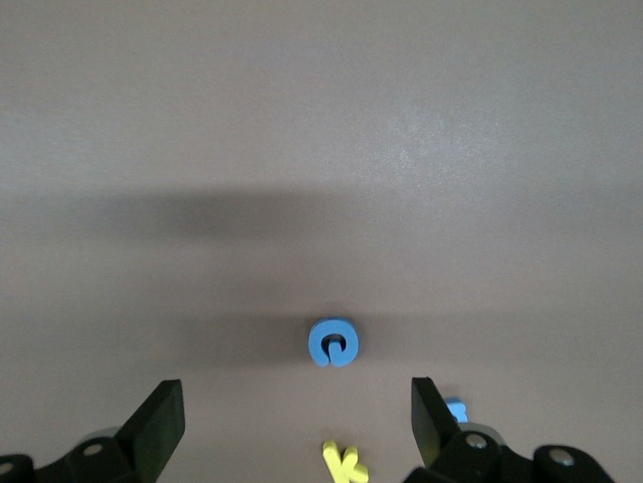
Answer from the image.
0.12 m — is the surface at 115,222 closer than that to the camera?
Answer:
Nope
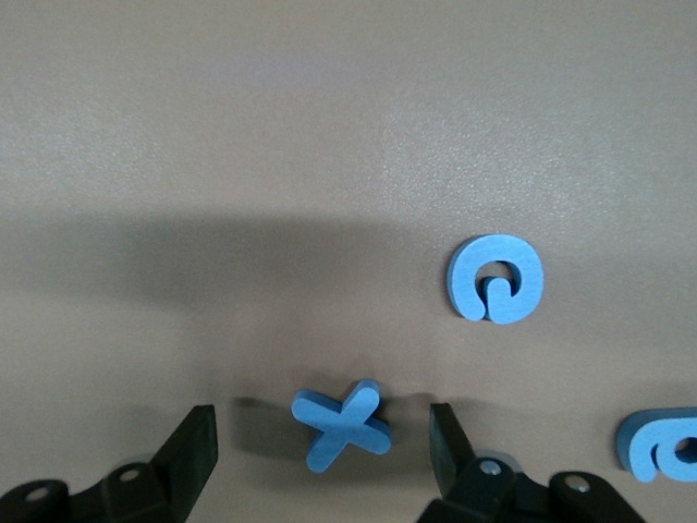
0.1 m — is the surface at 619,315 closer than that to the camera?
Answer:
Nope
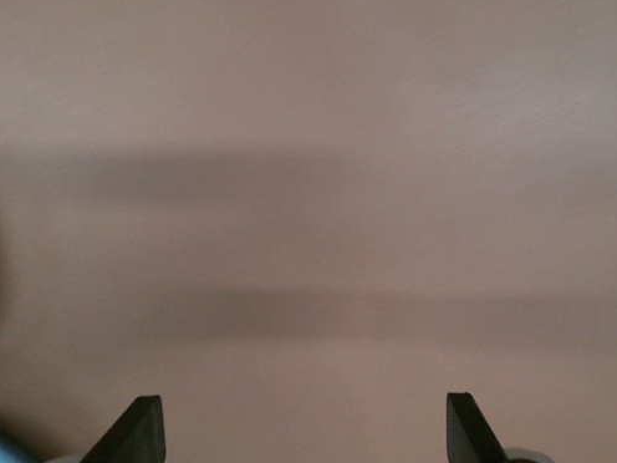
0.5 m — is the surface at 21,176 closer than that to the camera?
Answer:
Yep
